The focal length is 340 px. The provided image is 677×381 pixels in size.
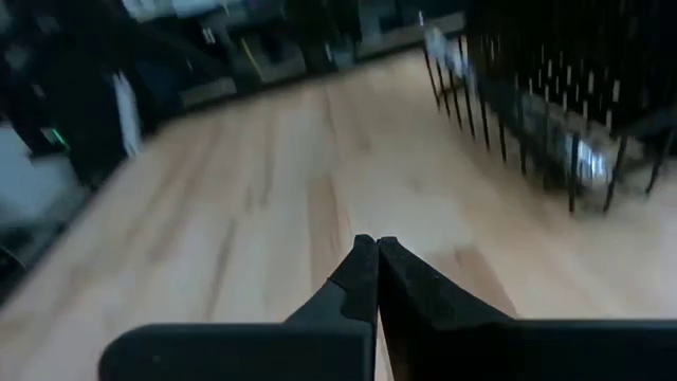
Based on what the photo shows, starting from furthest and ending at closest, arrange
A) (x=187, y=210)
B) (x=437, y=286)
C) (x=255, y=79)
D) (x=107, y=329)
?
(x=255, y=79), (x=187, y=210), (x=107, y=329), (x=437, y=286)

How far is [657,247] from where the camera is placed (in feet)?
0.727

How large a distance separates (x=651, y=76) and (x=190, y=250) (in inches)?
16.35

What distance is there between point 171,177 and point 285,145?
17.0 centimetres

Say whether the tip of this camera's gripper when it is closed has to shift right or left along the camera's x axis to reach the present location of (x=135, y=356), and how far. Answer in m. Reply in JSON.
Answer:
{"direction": "left", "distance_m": 0.032}

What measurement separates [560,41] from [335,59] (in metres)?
0.453

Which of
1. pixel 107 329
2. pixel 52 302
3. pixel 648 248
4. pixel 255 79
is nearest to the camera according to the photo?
pixel 648 248

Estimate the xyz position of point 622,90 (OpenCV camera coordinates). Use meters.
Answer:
(0.226, -0.082, 0.276)

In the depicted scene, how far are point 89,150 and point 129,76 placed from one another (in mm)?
215

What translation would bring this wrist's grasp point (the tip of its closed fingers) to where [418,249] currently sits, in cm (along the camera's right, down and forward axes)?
(4.7, 2.7, 16.1)

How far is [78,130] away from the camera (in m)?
0.717

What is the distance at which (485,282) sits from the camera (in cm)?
23.3

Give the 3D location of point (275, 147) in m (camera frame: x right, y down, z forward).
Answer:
(-0.098, -0.062, 0.482)

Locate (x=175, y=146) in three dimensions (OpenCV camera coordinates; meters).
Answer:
(-0.294, -0.078, 0.589)

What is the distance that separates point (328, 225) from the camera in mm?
319

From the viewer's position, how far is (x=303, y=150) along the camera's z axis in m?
0.455

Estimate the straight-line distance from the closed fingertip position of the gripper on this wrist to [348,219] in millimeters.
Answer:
212

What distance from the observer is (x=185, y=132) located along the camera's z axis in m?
0.632

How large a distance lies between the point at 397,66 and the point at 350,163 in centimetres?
33.4

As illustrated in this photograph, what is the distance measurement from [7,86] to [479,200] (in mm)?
865

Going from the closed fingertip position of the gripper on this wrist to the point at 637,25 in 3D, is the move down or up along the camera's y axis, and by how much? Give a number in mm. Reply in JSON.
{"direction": "up", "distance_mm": 140}

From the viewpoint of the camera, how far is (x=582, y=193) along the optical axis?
0.890ft

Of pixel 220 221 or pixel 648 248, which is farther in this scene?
pixel 220 221

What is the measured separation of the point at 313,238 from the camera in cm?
31.0

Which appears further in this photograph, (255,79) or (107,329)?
(255,79)

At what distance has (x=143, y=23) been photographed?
0.625m

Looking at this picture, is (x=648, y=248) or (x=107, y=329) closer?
(x=648, y=248)
